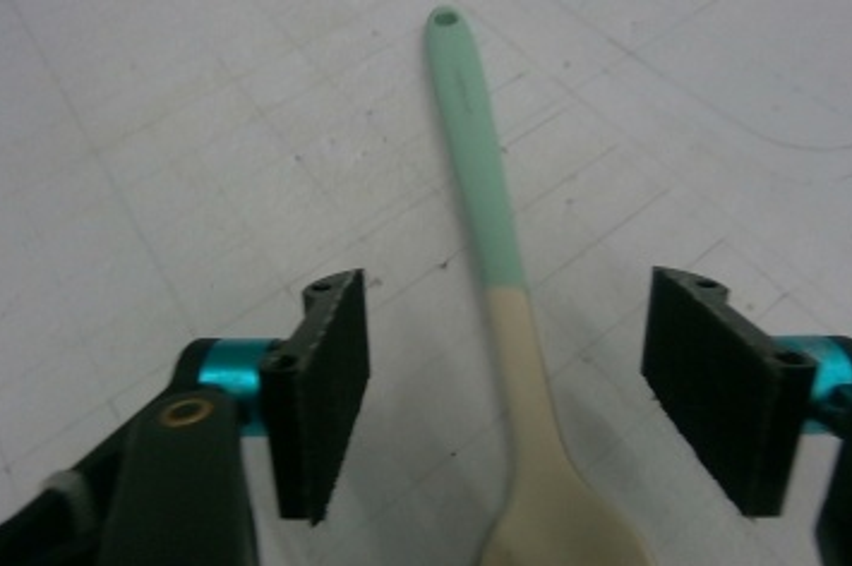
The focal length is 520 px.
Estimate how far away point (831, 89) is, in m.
0.153
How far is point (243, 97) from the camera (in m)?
0.165
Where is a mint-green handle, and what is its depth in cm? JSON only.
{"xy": [454, 65], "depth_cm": 16.5}
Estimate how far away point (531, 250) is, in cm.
13.3
